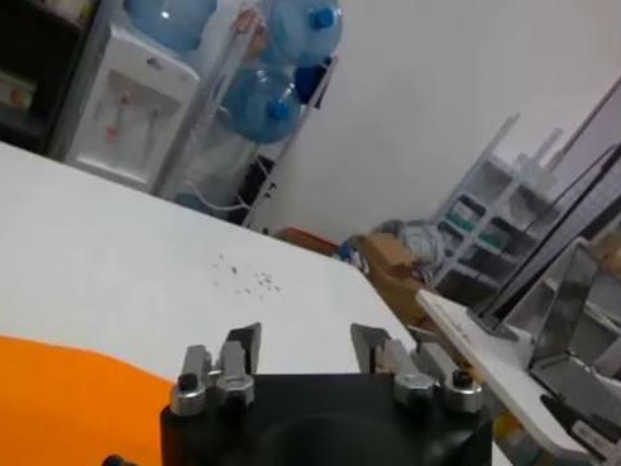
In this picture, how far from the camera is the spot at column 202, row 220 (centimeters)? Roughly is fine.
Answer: 67
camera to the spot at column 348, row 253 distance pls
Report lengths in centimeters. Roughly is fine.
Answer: 224
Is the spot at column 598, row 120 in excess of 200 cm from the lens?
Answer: Yes.
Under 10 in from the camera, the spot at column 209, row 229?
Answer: No.
